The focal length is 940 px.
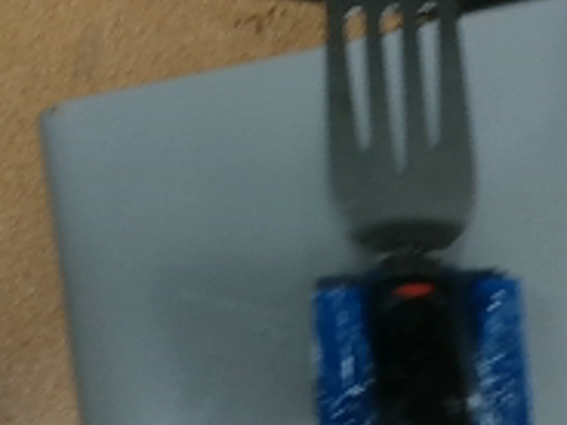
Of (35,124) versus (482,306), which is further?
(35,124)

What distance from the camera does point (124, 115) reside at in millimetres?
288

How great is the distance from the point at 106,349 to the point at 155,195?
0.151ft

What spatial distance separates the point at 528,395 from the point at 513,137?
8.9 cm

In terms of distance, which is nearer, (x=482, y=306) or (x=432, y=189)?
(x=482, y=306)

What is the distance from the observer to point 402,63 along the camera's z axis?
0.933 ft

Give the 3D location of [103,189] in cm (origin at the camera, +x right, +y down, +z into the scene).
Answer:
(-5.3, -0.7, 28.3)

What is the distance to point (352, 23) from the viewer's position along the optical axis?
0.295 meters

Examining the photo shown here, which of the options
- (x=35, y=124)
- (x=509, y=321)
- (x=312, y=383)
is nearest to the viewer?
(x=509, y=321)

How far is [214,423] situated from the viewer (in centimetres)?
25.9

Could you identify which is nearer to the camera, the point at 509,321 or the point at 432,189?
the point at 509,321

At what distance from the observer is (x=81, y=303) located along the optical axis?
0.275 metres

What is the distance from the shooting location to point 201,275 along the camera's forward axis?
271mm

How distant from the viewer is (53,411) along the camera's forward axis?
0.514 metres

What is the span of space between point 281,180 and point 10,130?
1.083 ft

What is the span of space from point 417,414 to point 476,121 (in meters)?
0.106

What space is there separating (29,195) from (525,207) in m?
0.355

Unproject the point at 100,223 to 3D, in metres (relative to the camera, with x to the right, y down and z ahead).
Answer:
(-0.053, 0.003, 0.280)

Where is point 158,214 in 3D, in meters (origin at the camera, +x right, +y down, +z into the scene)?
(-0.036, 0.000, 0.278)

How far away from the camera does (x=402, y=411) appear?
0.675ft

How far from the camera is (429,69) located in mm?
283

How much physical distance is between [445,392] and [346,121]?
10.0 centimetres

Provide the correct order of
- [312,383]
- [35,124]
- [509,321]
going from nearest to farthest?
[509,321] < [312,383] < [35,124]
